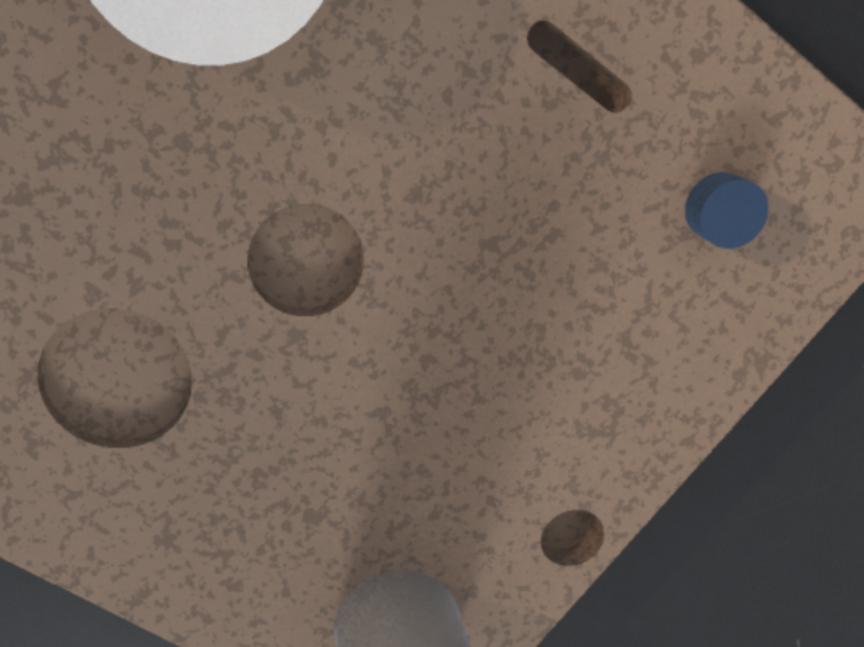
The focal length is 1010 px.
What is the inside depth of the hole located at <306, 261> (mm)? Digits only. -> 6
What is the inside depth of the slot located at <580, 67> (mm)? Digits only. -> 10
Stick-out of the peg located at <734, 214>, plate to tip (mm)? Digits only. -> 8
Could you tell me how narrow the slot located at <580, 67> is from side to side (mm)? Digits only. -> 6
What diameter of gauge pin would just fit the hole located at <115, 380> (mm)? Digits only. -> 32
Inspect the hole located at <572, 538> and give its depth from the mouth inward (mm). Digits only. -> 7
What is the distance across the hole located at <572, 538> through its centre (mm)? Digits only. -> 15
